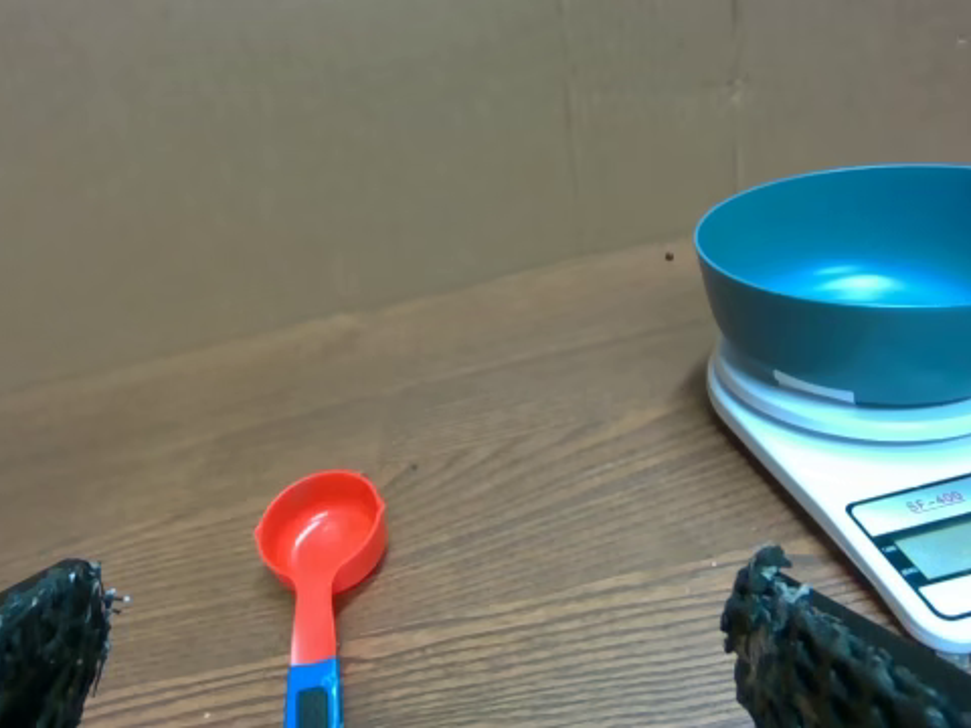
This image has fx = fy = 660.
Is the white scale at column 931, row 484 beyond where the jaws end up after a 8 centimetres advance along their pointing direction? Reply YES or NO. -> YES.
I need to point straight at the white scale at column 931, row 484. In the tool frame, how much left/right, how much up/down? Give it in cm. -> right by 21.3; down by 9.4
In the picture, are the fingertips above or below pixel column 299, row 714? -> Above.
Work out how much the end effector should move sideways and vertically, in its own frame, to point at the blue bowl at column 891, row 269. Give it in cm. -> right by 26.5; down by 4.3
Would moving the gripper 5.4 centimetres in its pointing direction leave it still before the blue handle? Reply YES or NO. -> YES.
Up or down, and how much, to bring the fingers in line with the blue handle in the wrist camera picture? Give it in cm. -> down by 15.6
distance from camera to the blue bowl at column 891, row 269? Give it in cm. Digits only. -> 37.3
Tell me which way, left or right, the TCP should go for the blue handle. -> left
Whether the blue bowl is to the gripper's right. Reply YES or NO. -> YES.
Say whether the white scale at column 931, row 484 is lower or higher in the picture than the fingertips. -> Higher.
